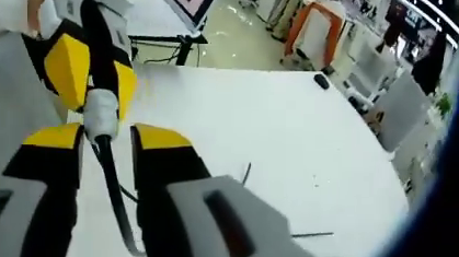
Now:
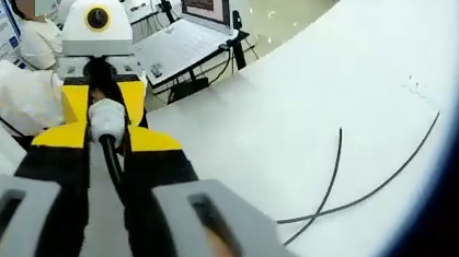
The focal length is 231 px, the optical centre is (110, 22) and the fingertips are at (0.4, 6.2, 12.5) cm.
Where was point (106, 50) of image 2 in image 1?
out of view
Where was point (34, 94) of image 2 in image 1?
out of view
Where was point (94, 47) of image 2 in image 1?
out of view
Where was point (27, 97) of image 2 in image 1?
out of view
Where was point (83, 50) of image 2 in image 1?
out of view
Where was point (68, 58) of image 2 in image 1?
out of view
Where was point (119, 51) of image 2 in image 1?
[116, 8]
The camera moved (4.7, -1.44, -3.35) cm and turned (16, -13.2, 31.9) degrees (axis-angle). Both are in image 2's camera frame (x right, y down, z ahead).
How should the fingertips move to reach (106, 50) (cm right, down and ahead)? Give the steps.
Match in image 1: out of view, so can't triangulate
Depth ≈ 25.1 cm
Right of the camera = (x - centre x) × depth / focal length = (106 - 110) × 25.1 / 231 = -0.4 cm
Down from the camera = (y - centre y) × depth / focal length = (50 - 22) × 25.1 / 231 = 3.0 cm
Offset = (right, down, depth) - fingertips = (-0.4, 3.0, 25.1) - (0.4, 6.2, 12.5) = (-0.8, -3.2, 12.6) cm
Between the fingers? no
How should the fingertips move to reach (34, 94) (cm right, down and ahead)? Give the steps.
Match in image 1: out of view, so can't triangulate
Depth ≈ 33.7 cm
Right of the camera ≈ -11.9 cm
Down from the camera ≈ 11.4 cm
Offset = (right, down, depth) - fingertips = (-11.9, 11.4, 33.7) - (0.4, 6.2, 12.5) = (-12.3, 5.2, 21.2) cm
Between the fingers? no
